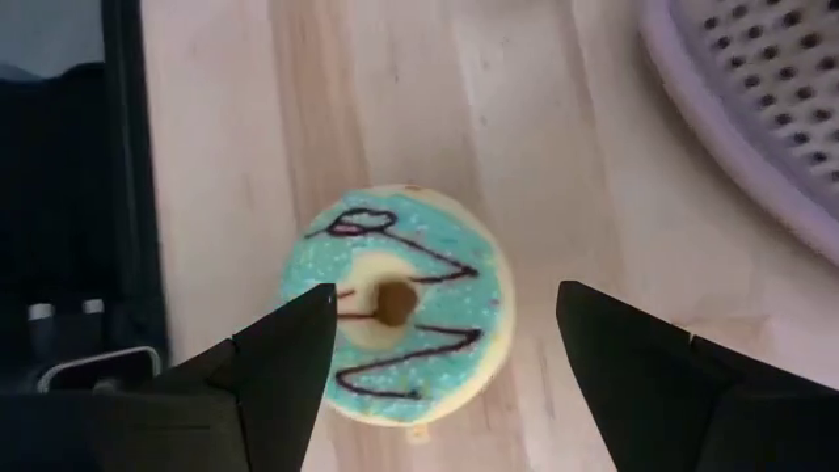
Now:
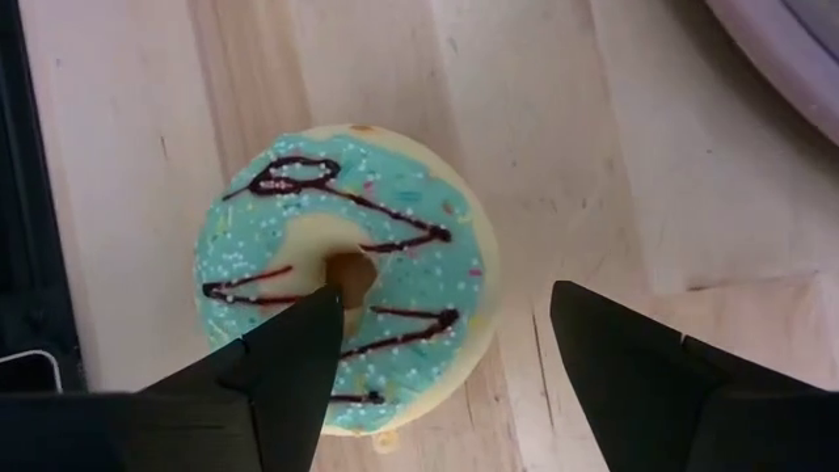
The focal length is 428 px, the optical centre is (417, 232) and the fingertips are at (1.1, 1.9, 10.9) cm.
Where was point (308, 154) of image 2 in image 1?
[374, 207]
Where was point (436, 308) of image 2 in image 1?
[464, 327]
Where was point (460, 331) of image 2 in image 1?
[482, 346]
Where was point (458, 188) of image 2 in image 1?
[486, 238]
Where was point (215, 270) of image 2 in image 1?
[298, 291]
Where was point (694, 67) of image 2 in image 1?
[671, 153]
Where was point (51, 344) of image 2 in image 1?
[155, 342]
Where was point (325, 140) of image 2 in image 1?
[387, 197]
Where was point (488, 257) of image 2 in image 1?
[505, 290]
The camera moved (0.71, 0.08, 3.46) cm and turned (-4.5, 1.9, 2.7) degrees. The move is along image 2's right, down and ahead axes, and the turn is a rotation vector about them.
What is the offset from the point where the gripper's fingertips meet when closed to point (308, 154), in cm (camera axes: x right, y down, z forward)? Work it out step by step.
In image 1: (374, 207)
Lens distortion: small
Corrected for the turn = (374, 207) rotated by (4.5, -1.9, -2.7) degrees = (357, 175)
Disparity in x = 357 - 308 = 49 px
Pixels from centre = 357 - 417 = -60 px
Depth = (focal length * move right - pixels from centre * move ahead) / disparity = (428 * 0.71 - (-60) * 3.46) / 49 = (303.88 - (-207.6)) / 49 = 511.48 / 49 = 10.4 cm
Right of the camera = (x - centre x) * depth / focal length = (308 - 417) * 10.4 / 428 = -2.6 cm
Down from the camera = (y - centre y) * depth / focal length = (154 - 232) * 10.4 / 428 = -1.9 cm
From the fingertips = (right, down, depth) - fingertips = (-2.6, -1.9, 10.4) - (1.1, 1.9, 10.9) = (-3.7, -3.8, -0.5) cm
Between the fingers? no
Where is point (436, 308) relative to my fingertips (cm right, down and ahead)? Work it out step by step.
In image 1: (464, 327)
Lens distortion: small
Corrected for the turn = (464, 327) rotated by (4.5, -1.9, -2.7) degrees = (453, 290)
Disparity in y = 290 - 308 = -18 px
Pixels from centre = 290 - 232 = 58 px
Depth = (focal length * move down - pixels from centre * move ahead) / disparity = (428 * 0.08 - 58 * 3.46) / (-18) = (34.24 - 200.68) / (-18) = -166.44 / (-18) = 9.2 cm
Right of the camera = (x - centre x) * depth / focal length = (436 - 417) * 9.2 / 428 = 0.4 cm
Down from the camera = (y - centre y) * depth / focal length = (308 - 232) * 9.2 / 428 = 1.6 cm
From the fingertips = (right, down, depth) - fingertips = (0.4, 1.6, 9.2) - (1.1, 1.9, 10.9) = (-0.7, -0.3, -1.7) cm
Between the fingers? yes
